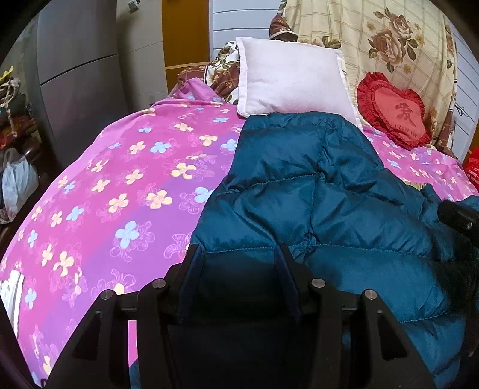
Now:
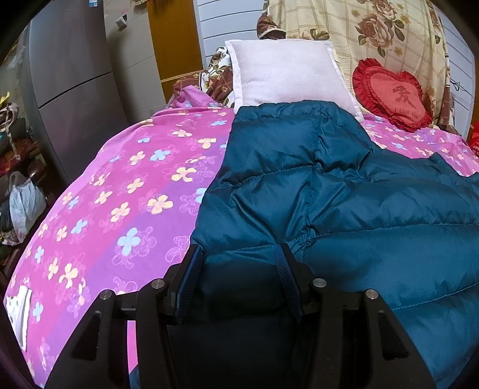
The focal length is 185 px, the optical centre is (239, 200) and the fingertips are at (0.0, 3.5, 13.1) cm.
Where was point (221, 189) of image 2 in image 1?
[228, 194]
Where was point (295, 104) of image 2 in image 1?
[303, 114]
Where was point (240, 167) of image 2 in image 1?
[247, 174]
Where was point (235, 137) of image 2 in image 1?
[244, 145]
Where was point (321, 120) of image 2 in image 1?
[326, 131]
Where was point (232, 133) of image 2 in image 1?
[240, 141]
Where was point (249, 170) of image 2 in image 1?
[255, 178]
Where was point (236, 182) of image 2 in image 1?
[242, 189]
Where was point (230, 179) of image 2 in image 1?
[237, 186]
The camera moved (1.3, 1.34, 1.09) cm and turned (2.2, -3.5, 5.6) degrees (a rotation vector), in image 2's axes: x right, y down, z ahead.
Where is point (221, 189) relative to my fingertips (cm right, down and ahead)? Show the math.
Same point in image 1: (228, 194)
Lens distortion: small
Without the rotation = (228, 194) rotated by (-2.2, 3.5, -5.6) degrees = (239, 202)
Parallax in x = 239 − 221 = 18 px
Pixels from centre = 239 − 239 = 0 px
Depth = (focal length × move right − pixels from centre × move ahead) / parallax = (185 × 1.3 − 0 × 1.09) / 18 = (240.5 − 0) / 18 = 240.5 / 18 = 13.4 cm
Right of the camera = (x − centre x) × depth / focal length = (221 − 239) × 13.4 / 185 = -1.3 cm
Down from the camera = (y − centre y) × depth / focal length = (189 − 200) × 13.4 / 185 = -0.8 cm
From the fingertips = (right, down, depth) − fingertips = (-1.3, -0.8, 13.4) − (0.0, 3.5, 13.1) = (-1.3, -4.3, 0.3) cm
Is that point where the fingertips would close? no
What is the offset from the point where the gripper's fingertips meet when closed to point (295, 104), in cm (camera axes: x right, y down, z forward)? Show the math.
Same point in image 1: (303, 114)
Lens distortion: too large to triangulate
Depth ≈ 14.8 cm
Right of the camera ≈ 5.2 cm
Down from the camera ≈ -8.9 cm
From the fingertips = (right, down, depth) − fingertips = (5.2, -8.9, 14.8) − (0.0, 3.5, 13.1) = (5.2, -12.4, 1.7) cm
Is that point where the fingertips would close? no
